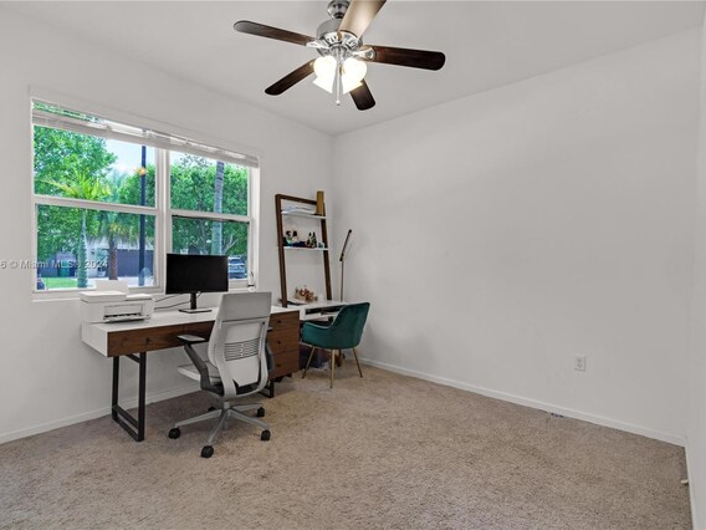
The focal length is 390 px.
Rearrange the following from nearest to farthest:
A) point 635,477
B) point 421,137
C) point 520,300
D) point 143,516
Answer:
1. point 143,516
2. point 635,477
3. point 520,300
4. point 421,137

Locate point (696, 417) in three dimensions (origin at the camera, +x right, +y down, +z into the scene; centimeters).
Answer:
(171, 76, 195)

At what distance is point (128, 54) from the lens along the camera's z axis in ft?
9.82

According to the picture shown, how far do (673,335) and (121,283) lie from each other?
3.95 m

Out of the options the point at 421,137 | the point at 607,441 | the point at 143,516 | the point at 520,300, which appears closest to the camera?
the point at 143,516

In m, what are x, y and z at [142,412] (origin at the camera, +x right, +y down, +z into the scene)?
(-1.39, 0.97, 2.53)

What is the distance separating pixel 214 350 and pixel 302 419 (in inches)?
36.6

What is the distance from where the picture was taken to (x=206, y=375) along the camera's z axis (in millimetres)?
2455

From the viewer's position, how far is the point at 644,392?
2.78 metres

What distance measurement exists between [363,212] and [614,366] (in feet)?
9.27

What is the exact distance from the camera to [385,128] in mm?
4350

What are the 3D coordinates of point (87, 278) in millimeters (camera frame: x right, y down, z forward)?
(-2055, 100, 2952)

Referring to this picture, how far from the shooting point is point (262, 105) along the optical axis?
3936mm

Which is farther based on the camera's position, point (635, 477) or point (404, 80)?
point (404, 80)

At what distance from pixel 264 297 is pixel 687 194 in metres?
2.94

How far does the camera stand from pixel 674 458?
96.8 inches

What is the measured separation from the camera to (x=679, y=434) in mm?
2647

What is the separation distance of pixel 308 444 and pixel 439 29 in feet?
9.55

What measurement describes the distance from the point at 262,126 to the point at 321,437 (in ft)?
10.1

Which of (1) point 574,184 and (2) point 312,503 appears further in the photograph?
(1) point 574,184

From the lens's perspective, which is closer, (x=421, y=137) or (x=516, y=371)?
(x=516, y=371)

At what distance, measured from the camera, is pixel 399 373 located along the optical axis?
418 cm

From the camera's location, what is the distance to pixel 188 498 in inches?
77.3
